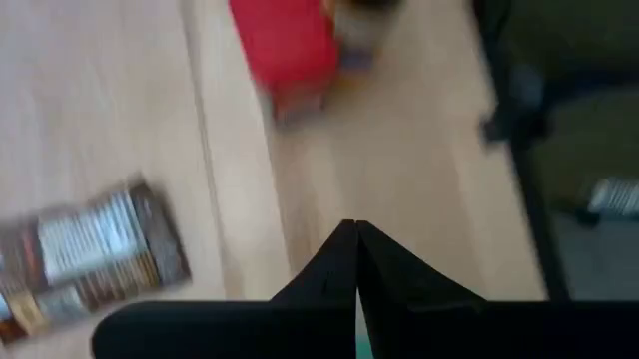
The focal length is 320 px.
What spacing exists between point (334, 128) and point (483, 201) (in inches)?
5.06

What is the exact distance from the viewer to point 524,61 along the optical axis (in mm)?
644

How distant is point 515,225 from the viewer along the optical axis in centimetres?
24.9

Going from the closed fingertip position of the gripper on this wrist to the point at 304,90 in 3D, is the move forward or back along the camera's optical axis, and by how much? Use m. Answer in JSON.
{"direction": "forward", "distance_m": 0.075}

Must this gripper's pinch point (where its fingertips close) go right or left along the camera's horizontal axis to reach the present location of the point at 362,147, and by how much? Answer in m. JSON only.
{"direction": "right", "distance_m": 0.021}

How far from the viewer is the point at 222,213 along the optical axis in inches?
9.15

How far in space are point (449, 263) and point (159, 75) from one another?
0.26m

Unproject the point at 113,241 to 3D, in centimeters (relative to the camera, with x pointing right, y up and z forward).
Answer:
(-13.7, -3.9, 21.0)

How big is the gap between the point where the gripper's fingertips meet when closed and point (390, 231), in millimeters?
138

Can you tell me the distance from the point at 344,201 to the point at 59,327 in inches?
8.27

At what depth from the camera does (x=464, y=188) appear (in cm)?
24.9

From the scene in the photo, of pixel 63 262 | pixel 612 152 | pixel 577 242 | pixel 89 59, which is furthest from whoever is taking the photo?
pixel 577 242

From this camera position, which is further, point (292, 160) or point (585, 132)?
point (585, 132)

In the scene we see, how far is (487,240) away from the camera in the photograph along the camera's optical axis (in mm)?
246

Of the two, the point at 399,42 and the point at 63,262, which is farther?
the point at 399,42

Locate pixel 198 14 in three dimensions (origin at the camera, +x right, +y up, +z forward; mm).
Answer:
(-97, 131, 250)

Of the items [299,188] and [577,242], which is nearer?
[299,188]

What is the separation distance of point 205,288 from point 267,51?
0.16 metres

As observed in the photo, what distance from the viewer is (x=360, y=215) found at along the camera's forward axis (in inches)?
9.46

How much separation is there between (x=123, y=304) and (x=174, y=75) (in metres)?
0.17

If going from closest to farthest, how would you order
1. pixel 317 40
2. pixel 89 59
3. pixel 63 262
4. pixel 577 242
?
1. pixel 317 40
2. pixel 63 262
3. pixel 89 59
4. pixel 577 242

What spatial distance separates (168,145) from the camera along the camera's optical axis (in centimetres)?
23.6

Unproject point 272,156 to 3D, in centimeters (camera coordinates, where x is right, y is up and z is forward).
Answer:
(-3.7, 2.0, 24.1)

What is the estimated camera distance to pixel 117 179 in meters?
0.23

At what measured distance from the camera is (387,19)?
0.539 ft

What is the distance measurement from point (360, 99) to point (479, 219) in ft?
0.43

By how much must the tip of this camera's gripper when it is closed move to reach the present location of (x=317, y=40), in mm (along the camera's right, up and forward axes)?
(-13, 93, 58)
